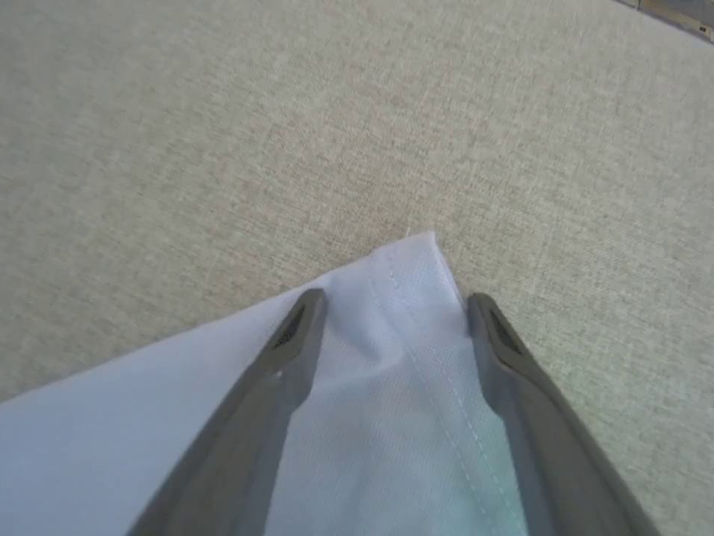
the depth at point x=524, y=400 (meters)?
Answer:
I'd say 0.069 m.
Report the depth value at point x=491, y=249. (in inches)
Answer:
4.2 in or so.
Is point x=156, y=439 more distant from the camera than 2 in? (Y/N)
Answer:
Y
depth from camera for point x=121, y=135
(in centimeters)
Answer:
About 11.6 cm from the camera.
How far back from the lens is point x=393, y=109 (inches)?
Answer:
I'd estimate 4.6 in.
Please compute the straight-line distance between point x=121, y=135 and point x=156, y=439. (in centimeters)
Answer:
It's about 9.0 cm.
